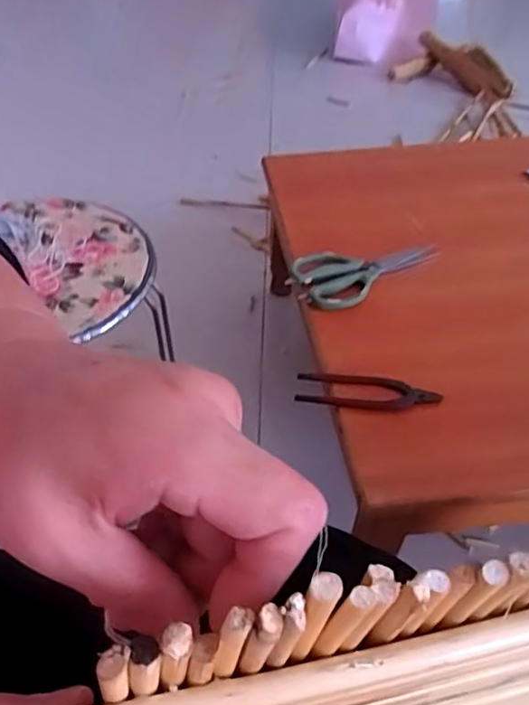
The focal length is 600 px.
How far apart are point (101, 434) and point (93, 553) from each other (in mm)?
34

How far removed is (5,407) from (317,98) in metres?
2.066

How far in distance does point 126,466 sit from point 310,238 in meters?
0.802

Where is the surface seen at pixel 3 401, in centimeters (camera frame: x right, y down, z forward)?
(-6.8, 1.5, 15.2)

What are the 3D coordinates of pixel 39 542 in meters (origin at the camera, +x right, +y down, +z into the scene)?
(-0.058, 0.050, 0.144)

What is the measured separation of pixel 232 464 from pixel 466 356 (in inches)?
24.13

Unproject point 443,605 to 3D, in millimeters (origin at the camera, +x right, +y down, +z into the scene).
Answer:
(50, 73, 159)

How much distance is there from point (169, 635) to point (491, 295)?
747 mm

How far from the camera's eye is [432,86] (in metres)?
1.996

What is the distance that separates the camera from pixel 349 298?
78.1 centimetres

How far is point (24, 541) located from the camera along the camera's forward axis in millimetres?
145

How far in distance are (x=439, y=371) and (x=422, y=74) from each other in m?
1.575

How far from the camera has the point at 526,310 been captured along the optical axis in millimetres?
773

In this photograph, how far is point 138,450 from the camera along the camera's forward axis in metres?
0.138

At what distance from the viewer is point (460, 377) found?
26.74 inches

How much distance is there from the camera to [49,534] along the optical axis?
144mm

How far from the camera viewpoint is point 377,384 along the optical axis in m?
0.670

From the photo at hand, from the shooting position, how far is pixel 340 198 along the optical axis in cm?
99.3
